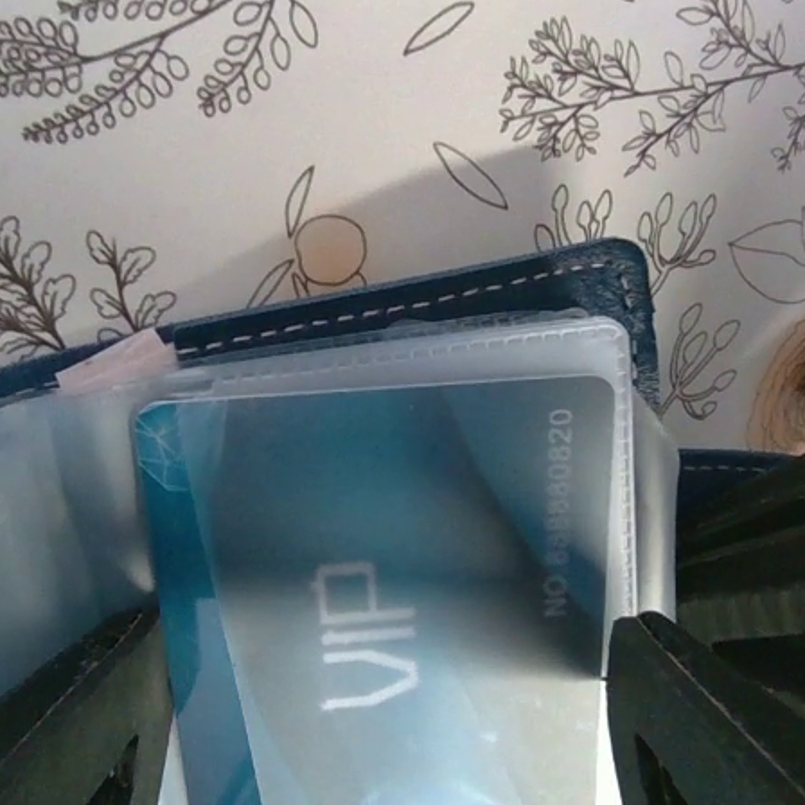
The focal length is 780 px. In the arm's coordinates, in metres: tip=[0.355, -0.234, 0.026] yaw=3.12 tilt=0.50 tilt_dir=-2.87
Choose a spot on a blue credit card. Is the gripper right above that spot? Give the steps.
Blue credit card: pixel (372, 518)
Going straight down, the gripper lands at: (394, 652)
Gap right in the image ≈ -0.002 m
Gap up in the image ≈ 0.019 m
Image right, in the arm's axes = (cos(yaw), sin(yaw)) = (cos(3.12), sin(3.12)) = (-1.000, 0.022)
Image up, in the arm's axes = (-sin(yaw), cos(yaw)) = (-0.022, -1.000)
Move = gap right × image right + gap up × image up = -0.002 × (-1.000, 0.022) + 0.019 × (-0.022, -1.000) = (0.002, -0.019) m
New position = tip + move = (0.355, -0.234) + (0.002, -0.019) = (0.357, -0.253) m
Distance to move = √(0.002² + (-0.019)²) = 0.019 m
Lined up (within 0.02 m)? 0.019 < 0.02, so yes
